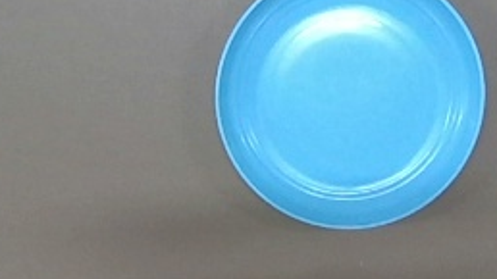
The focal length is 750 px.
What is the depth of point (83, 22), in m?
0.573
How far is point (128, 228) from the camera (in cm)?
59.9
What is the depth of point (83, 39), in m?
0.575
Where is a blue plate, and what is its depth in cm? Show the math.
Pixel: (349, 89)
Edges: (216, 95), (484, 95)
Apparent span = 484 − 216 = 268 px
Physical span ≈ 19.5 cm
Depth = focal length × physical span / apparent span = 750 × 19.5 / 268 = 54.6 cm
